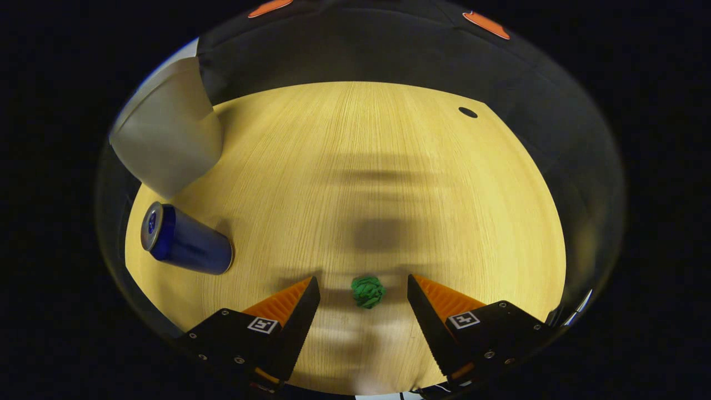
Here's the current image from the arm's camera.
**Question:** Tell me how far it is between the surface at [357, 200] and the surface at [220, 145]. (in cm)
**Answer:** 30.8 cm

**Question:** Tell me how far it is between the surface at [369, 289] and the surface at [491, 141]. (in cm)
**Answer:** 39.1 cm

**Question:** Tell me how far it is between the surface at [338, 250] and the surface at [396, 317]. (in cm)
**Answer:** 10.5 cm

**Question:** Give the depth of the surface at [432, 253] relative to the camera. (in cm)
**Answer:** About 17.8 cm.

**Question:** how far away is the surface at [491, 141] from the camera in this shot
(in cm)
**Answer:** Looks like 27.5 cm.

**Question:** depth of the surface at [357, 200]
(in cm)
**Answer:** Roughly 20.9 cm from the viewpoint.

